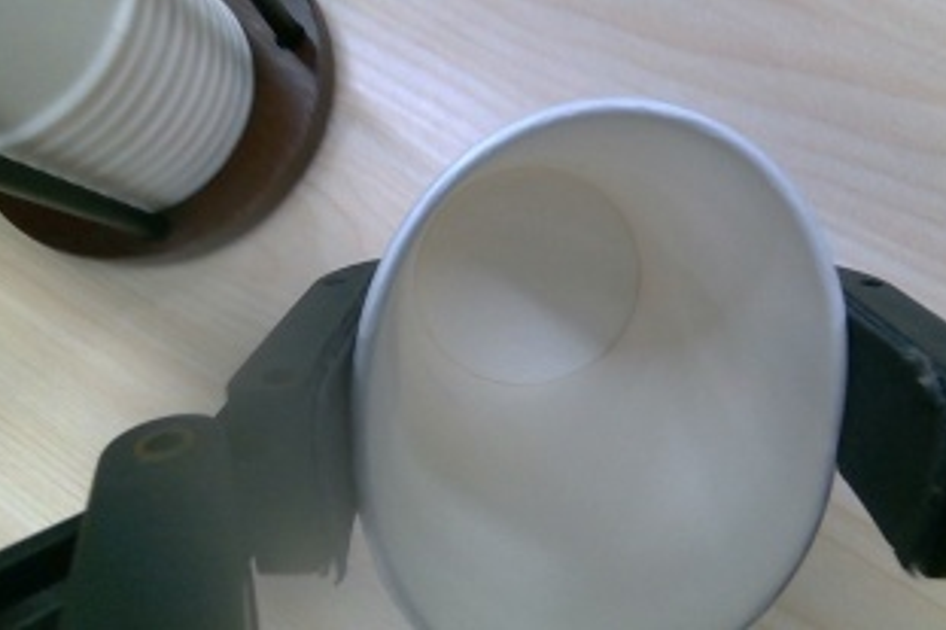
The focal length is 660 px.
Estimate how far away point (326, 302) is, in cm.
8.8
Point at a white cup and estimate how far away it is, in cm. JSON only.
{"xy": [600, 345], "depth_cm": 15.9}
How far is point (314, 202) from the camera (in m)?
0.19
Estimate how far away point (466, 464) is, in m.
0.11
